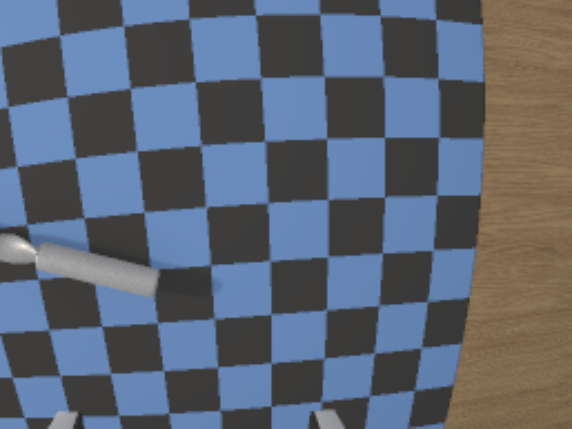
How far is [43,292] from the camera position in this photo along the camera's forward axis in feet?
0.588

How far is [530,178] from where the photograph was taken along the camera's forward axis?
1.113 metres

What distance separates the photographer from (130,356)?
0.193m

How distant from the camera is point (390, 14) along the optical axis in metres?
0.177

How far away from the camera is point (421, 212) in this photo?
0.199m

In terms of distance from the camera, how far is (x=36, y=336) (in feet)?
0.601

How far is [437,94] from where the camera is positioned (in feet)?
0.615

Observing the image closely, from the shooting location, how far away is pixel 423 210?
19.8 cm

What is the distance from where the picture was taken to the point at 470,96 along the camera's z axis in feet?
0.623
